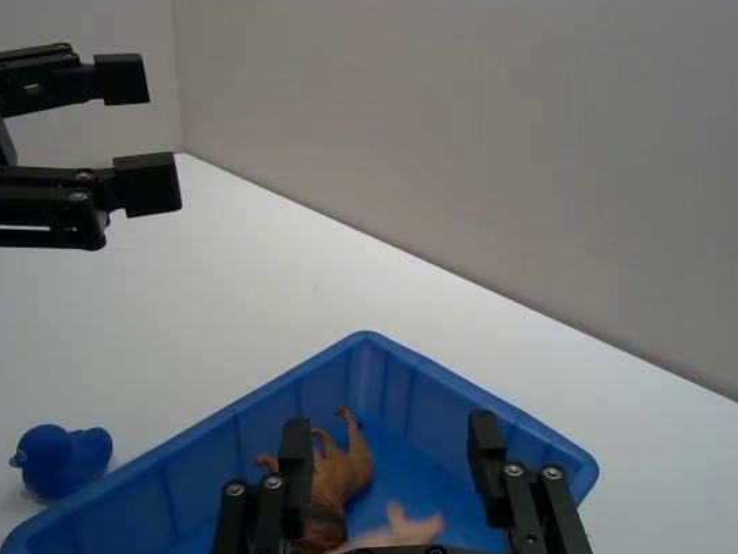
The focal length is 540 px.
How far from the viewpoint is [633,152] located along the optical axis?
1.465 ft

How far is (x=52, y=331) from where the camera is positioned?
468 mm

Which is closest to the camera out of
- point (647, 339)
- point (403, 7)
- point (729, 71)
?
point (729, 71)

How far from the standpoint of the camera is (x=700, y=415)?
0.427 meters

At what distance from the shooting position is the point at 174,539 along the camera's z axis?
293 mm

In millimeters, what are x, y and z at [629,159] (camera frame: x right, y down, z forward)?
(219, -99, 451)

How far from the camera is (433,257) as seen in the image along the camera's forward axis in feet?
2.080

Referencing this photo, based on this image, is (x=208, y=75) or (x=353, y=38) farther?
(x=208, y=75)

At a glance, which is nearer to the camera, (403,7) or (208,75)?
(403,7)

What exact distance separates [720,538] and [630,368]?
0.167 m

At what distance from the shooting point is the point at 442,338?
0.499 metres

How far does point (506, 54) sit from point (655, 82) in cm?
13.1

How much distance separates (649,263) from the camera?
0.472 m

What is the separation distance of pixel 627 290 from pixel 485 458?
1.316 feet

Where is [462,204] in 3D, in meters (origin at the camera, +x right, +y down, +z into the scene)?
(0.101, -0.078, 0.583)

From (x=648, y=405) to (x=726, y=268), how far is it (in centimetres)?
12.8

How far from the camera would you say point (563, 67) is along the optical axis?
0.459 meters

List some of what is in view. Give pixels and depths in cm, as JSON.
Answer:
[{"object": "pink doll", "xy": [398, 527], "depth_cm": 31.4}]
